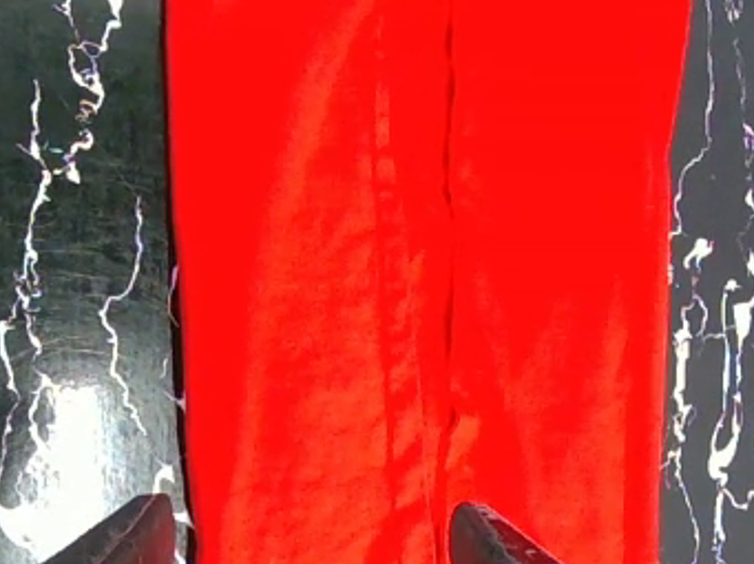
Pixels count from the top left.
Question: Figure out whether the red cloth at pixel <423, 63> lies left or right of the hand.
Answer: right

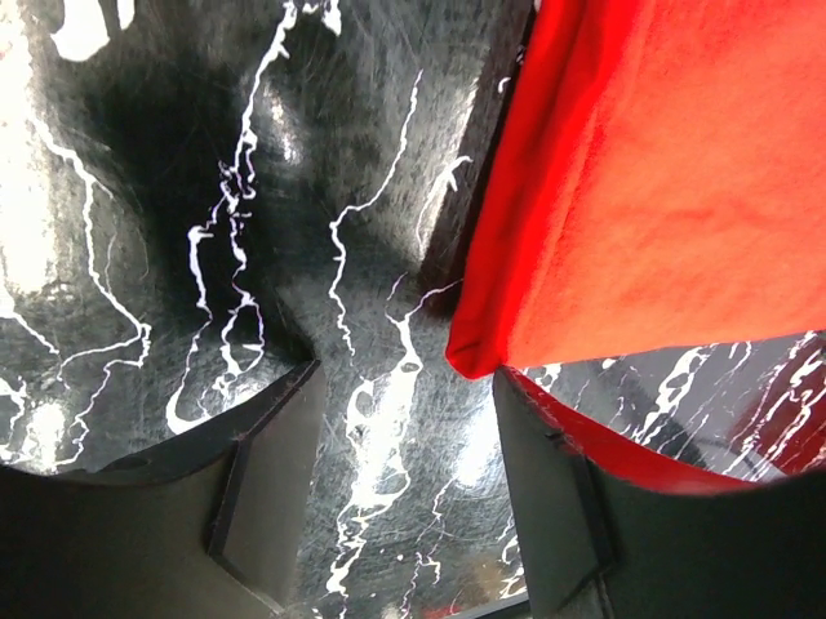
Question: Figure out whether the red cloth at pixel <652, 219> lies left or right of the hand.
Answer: right

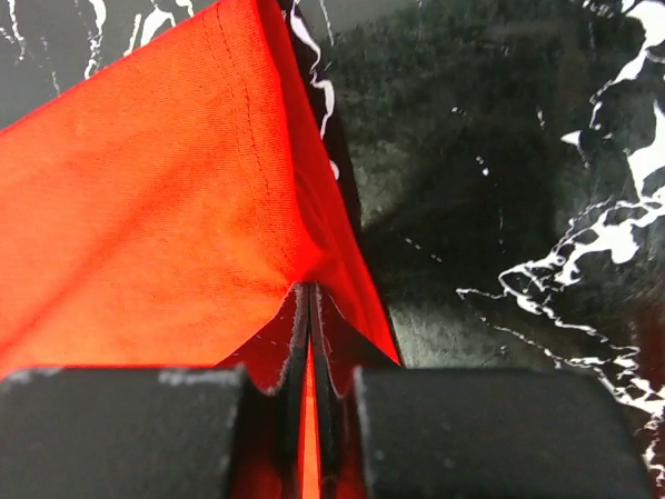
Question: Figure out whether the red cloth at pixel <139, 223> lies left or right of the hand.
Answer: left

